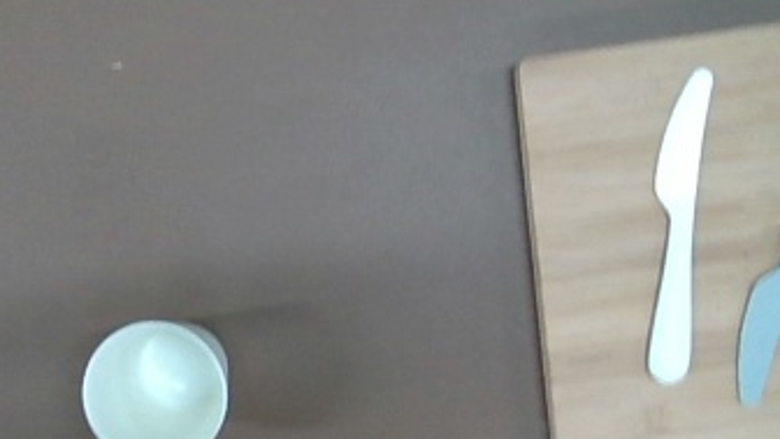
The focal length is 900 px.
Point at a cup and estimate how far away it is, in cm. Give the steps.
Pixel: (159, 372)
Edges: (82, 394), (228, 394)
Apparent size = 228 - 82 = 146 px
Actual size ≈ 8.5 cm
Distance = focal length × actual size / apparent size = 900 × 8.5 / 146 = 52.4 cm
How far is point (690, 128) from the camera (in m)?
0.494
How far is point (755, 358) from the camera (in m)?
0.504
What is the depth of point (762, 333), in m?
0.502
